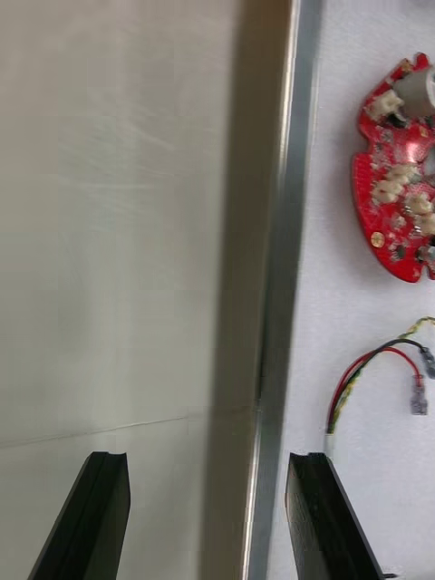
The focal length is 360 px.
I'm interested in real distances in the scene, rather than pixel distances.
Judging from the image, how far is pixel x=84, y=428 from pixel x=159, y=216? Around 8.6 cm.
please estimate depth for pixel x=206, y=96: Around 12.9 cm.
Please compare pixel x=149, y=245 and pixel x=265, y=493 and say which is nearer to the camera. Pixel x=149, y=245.
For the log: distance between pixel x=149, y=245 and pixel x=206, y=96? Around 5.8 cm.
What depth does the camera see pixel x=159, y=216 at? Around 13.2 cm.
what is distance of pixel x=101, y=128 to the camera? Around 11.9 cm.
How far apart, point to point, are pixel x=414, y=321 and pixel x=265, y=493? Around 11.9 cm.
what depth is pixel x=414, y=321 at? Around 19.1 cm.
